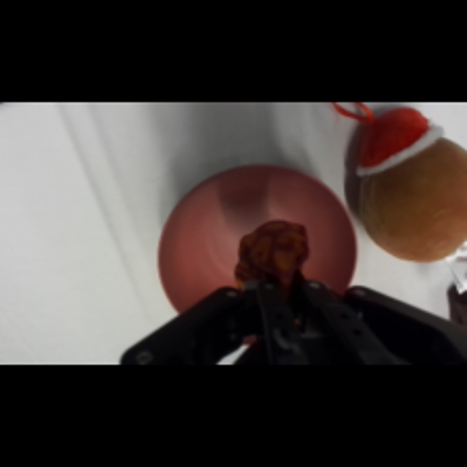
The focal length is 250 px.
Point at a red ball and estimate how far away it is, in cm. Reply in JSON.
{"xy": [276, 251], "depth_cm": 14.1}
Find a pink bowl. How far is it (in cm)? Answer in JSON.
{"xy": [209, 234], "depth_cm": 27.2}
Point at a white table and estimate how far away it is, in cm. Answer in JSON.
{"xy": [84, 209], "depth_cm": 26.4}
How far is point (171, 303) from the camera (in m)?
0.23
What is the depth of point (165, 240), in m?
0.22
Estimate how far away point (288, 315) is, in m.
0.09
